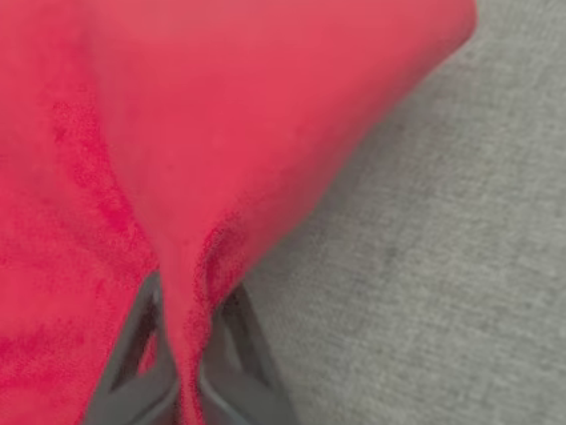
Prompt: Give me the range from the camera to the spot at (32, 165). Roughly is fine.
Response: About 12 cm

Prompt: Please report the distance between the lens and the spot at (426, 356). Roughly is fine.
Response: About 11 cm

Prompt: What distance is the spot at (518, 71) from the camera at? Roughly is fine.
Response: About 14 cm

Prompt: What's the range from the camera to the spot at (271, 187)? Roughly is fine.
Response: About 10 cm

Prompt: Let me know the depth of the spot at (385, 353). Roughly is fine.
Response: About 11 cm

Prompt: What's the camera's distance to the spot at (552, 159)? Roughly is fine.
Response: About 12 cm

